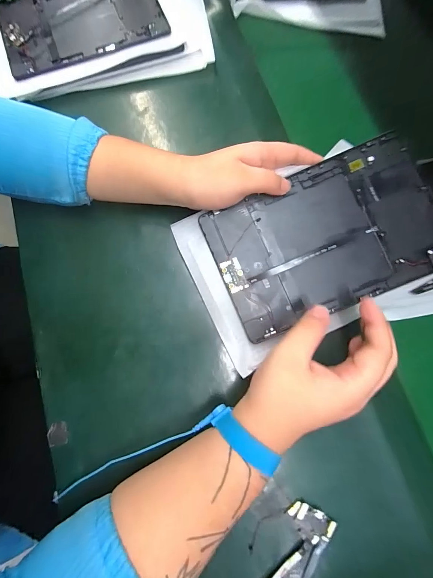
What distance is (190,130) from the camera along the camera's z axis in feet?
1.50

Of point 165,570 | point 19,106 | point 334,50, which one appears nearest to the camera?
point 165,570

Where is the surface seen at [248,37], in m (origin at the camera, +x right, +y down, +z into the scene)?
(0.048, -0.414, 0.429)

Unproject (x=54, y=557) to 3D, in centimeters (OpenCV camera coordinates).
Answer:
(-14.2, 22.5, 26.4)

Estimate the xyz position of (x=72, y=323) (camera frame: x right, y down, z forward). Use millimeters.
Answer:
(-174, 37, 333)

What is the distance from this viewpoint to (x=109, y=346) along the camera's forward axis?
1.109 ft

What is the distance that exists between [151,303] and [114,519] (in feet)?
0.66

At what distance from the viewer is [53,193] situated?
321 mm

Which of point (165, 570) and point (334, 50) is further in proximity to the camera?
point (334, 50)

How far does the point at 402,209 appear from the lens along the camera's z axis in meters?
0.32

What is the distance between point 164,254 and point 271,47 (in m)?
0.39

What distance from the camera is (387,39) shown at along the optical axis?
433 mm

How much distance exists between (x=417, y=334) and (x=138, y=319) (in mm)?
331

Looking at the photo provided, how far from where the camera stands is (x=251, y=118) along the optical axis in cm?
45.0

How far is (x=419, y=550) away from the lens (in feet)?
1.07

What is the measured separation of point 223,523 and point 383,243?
306mm

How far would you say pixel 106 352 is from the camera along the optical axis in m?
0.34

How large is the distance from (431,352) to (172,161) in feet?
1.22

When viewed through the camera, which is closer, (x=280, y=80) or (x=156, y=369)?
(x=156, y=369)

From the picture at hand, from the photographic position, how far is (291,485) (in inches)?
13.21

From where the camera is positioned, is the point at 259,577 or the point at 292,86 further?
the point at 292,86

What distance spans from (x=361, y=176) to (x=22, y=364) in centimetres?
50.7

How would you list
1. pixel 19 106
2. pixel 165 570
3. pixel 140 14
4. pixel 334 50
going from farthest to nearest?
1. pixel 334 50
2. pixel 140 14
3. pixel 19 106
4. pixel 165 570
